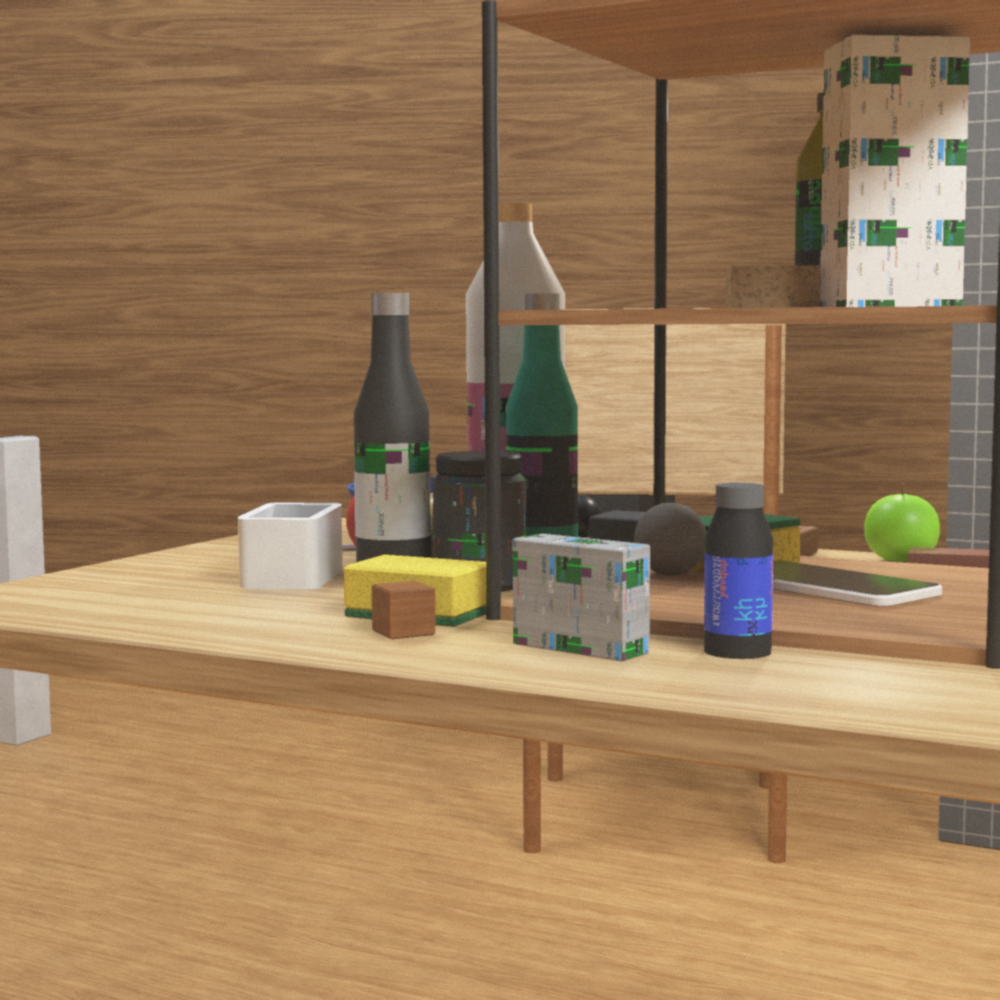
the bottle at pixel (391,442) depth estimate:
118.6 cm
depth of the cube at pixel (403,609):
101.5 cm
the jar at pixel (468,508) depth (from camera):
117.1 cm
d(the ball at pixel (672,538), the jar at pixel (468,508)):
15.7 cm
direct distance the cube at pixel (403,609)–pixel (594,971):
110.9 cm
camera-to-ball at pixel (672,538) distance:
117.0 cm
